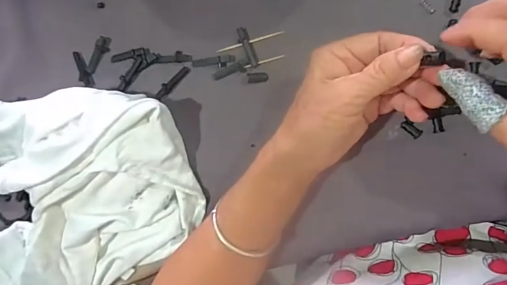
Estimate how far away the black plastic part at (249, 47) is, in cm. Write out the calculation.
Endpoints: (239, 27), (255, 67)
Real size ≈ 3.8 cm
Apparent size = √((255 - 239)² + (67 - 27)²) = 43 px
Focal length ≈ 390 px
Depth = focal length × real size / apparent size = 390 × 3.8 / 43 = 34.5 cm
